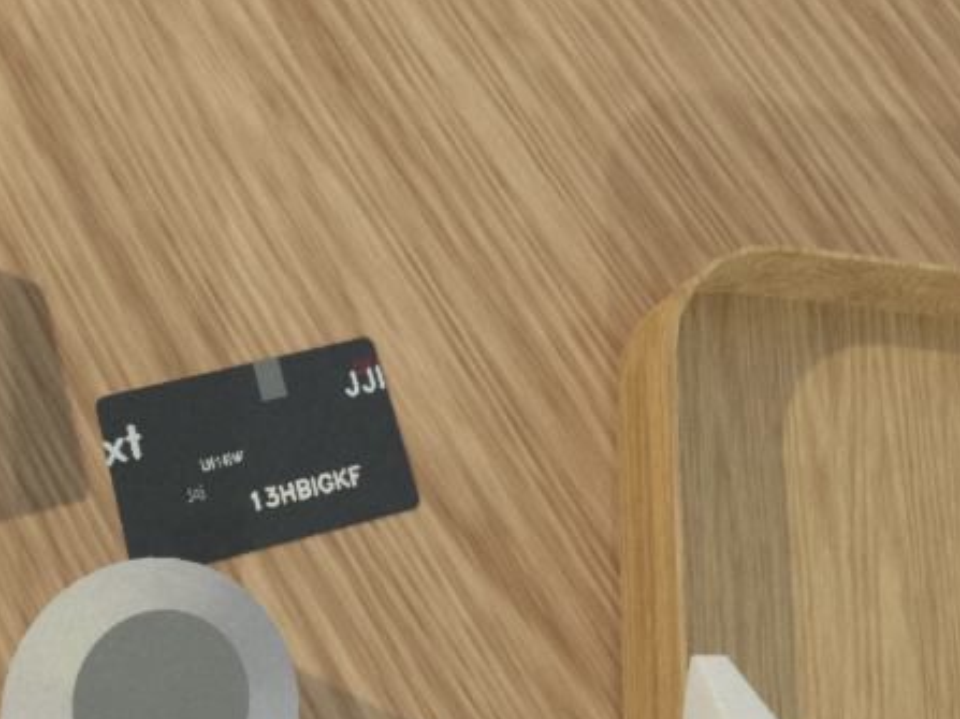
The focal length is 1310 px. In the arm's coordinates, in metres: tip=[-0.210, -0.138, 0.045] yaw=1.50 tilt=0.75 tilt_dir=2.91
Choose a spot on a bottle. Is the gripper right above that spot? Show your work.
Bottle: at (151, 662)
Going straight down, the gripper lands at: (245, 708)
Offset right in the picture ~ -0.019 m
Offset up in the picture ~ 0.007 m
Picture right, in the arm's axes = (cos(yaw), sin(yaw)) = (cos(1.50), sin(1.50)) = (0.071, 0.997)
Picture up, in the arm's axes = (-sin(yaw), cos(yaw)) = (-0.997, 0.071)
Move = offset right * picture right + offset up * picture up = -0.019 * (0.071, 0.997) + 0.007 * (-0.997, 0.071) = (-0.008, -0.018) m
Goal = tip + move = (-0.210, -0.138) + (-0.008, -0.018) = (-0.218, -0.156) m
Distance to move = sqrt((-0.008)**2 + (-0.018)**2) = 0.01970 m
Lined up (within 0.02 m)? 0.01970 < 0.02, so yes
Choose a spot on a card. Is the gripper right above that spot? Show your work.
Card: at (256, 453)
Going straight down, the gripper lands at: (245, 708)
Offset right in the picture ~ 0.013 m
Offset up in the picture ~ 0.073 m
Picture right, in the arm's axes = (cos(yaw), sin(yaw)) = (cos(1.50), sin(1.50)) = (0.071, 0.997)
Picture up, in the arm's axes = (-sin(yaw), cos(yaw)) = (-0.997, 0.071)
Move = offset right * picture right + offset up * picture up = 0.013 * (0.071, 0.997) + 0.073 * (-0.997, 0.071) = (-0.072, 0.018) m
Goal = tip + move = (-0.210, -0.138) + (-0.072, 0.018) = (-0.282, -0.120) m
Distance to move = sqrt((-0.072)**2 + 0.018**2) = 0.074 m
Lined up (within 0.02 m)? 0.074 >= 0.02, so no
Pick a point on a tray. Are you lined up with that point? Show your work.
Tray: at (827, 496)
Going straight down, the gripper lands at: (245, 708)
Offset right in the picture ~ 0.191 m
Offset up in the picture ~ 0.066 m
Picture right, in the arm's axes = (cos(yaw), sin(yaw)) = (cos(1.50), sin(1.50)) = (0.071, 0.997)
Picture up, in the arm's axes = (-sin(yaw), cos(yaw)) = (-0.997, 0.071)
Move = offset right * picture right + offset up * picture up = 0.191 * (0.071, 0.997) + 0.066 * (-0.997, 0.071) = (-0.052, 0.195) m
Goal = tip + move = (-0.210, -0.138) + (-0.052, 0.195) = (-0.262, 0.057) m
Distance to move = sqrt((-0.052)**2 + 0.195**2) = 0.202 m
Lined up (within 0.02 m)? 0.202 >= 0.02, so no
